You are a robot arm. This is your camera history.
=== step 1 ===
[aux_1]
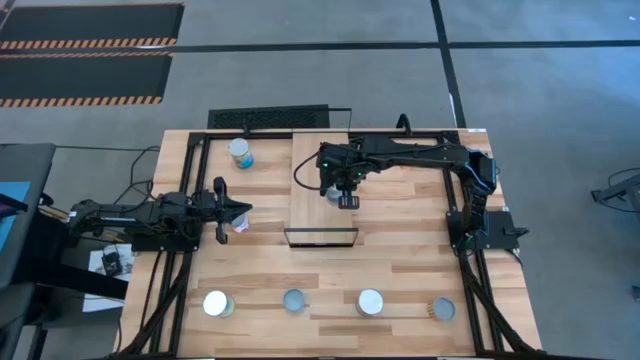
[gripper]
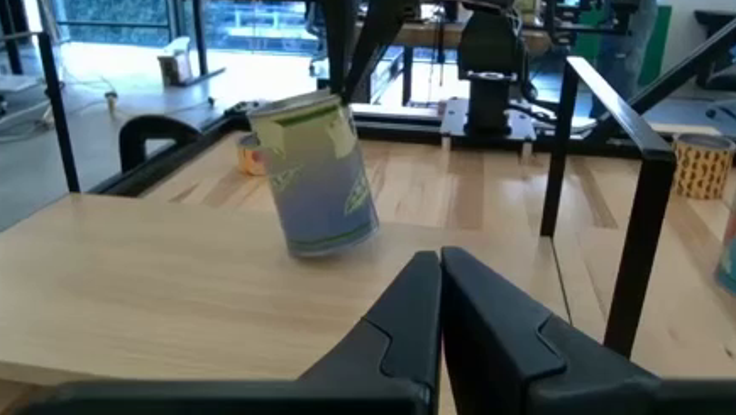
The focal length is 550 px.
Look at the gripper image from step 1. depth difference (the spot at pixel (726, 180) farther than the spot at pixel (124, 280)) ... 27 cm
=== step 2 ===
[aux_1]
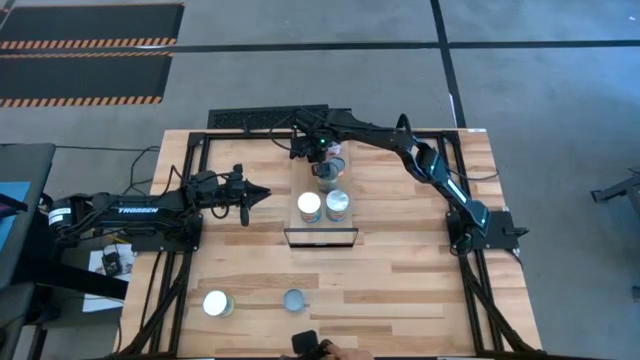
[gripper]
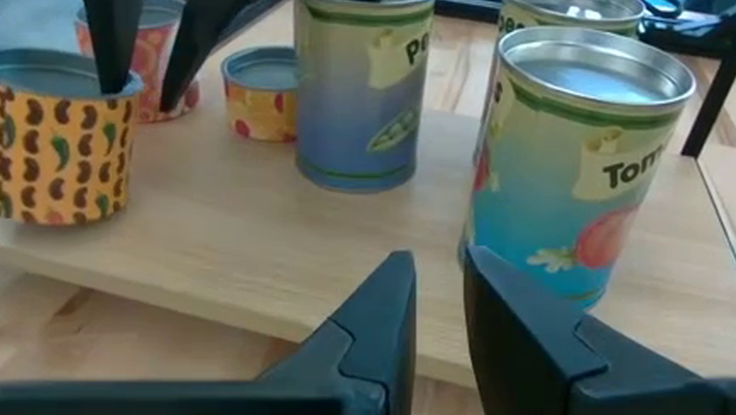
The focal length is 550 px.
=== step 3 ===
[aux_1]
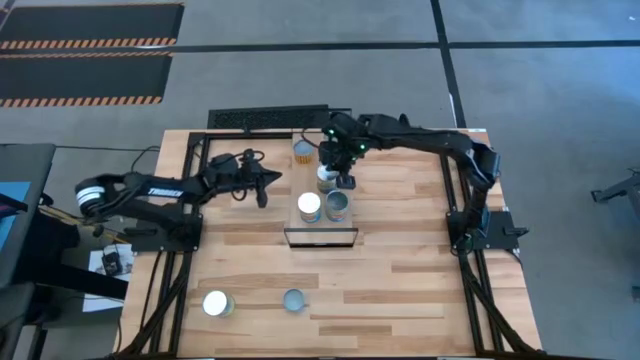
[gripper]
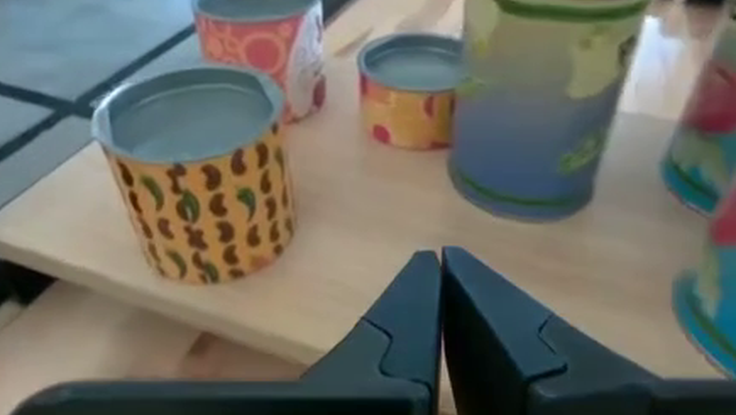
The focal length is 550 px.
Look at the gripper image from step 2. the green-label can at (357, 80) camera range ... 25 cm
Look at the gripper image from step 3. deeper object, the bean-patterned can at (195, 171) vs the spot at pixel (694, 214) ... The spot at pixel (694, 214)
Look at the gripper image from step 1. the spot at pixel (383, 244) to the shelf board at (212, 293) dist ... 12 cm
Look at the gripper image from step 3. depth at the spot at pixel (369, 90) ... 26 cm
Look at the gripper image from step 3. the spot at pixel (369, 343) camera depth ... 7 cm
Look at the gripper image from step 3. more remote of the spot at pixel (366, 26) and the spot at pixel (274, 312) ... The spot at pixel (366, 26)
